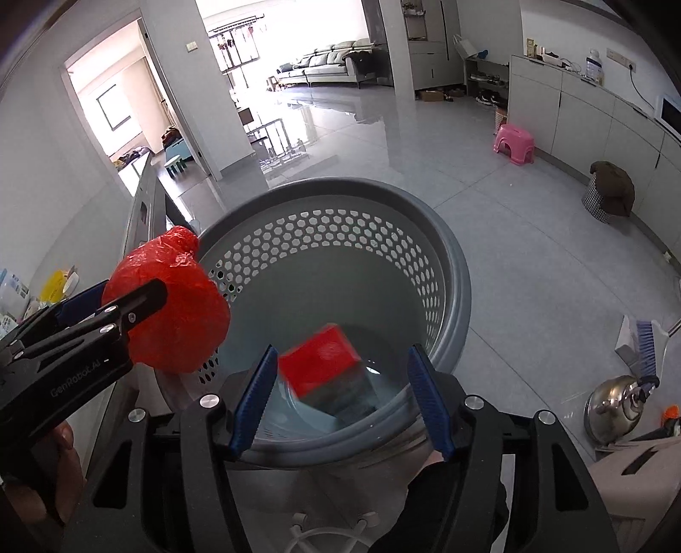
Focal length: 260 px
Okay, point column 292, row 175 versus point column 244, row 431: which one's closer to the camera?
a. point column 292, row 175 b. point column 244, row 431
b

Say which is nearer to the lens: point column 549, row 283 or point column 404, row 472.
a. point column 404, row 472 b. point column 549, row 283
a

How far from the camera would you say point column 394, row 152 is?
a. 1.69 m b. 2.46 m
a

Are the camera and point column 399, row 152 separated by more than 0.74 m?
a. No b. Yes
b

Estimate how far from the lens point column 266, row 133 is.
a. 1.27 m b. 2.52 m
b

